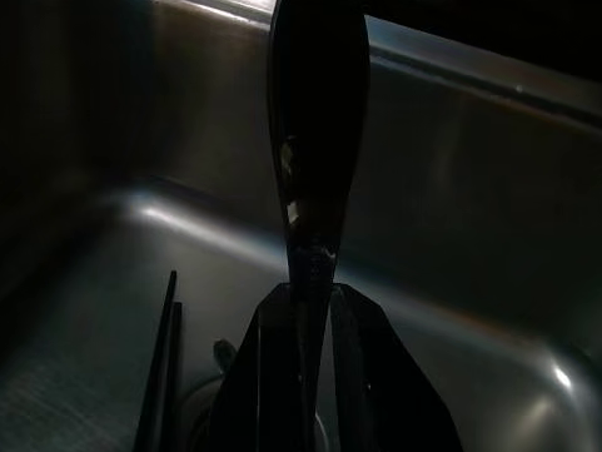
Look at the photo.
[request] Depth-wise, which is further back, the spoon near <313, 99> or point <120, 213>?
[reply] It would be point <120, 213>.
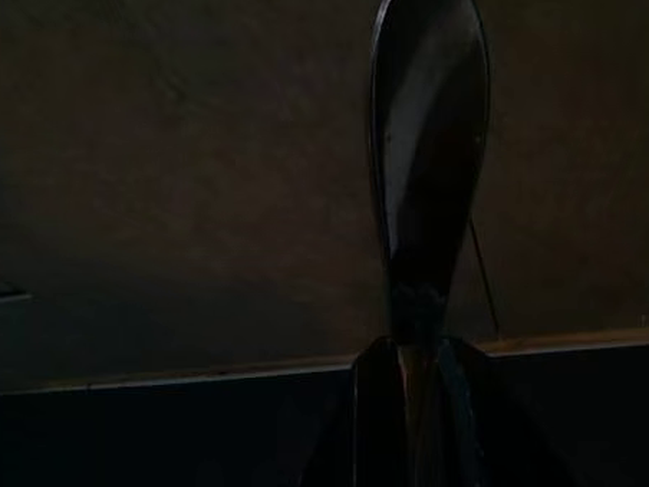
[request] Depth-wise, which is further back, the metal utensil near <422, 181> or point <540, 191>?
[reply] It would be point <540, 191>.
